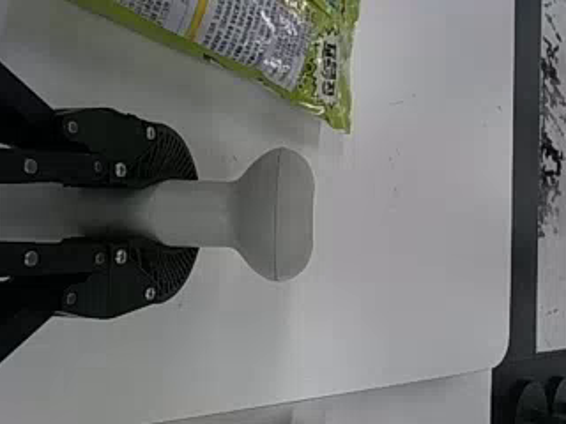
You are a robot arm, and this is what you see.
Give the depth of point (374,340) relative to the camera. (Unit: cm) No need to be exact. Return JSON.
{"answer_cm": 34}
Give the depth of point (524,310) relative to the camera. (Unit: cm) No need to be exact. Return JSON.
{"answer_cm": 187}
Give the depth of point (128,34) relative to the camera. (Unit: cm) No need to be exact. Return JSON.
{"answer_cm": 25}
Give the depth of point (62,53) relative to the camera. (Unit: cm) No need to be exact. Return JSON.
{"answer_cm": 23}
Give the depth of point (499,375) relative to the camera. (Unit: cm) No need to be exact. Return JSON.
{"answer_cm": 173}
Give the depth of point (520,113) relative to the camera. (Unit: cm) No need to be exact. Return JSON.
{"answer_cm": 195}
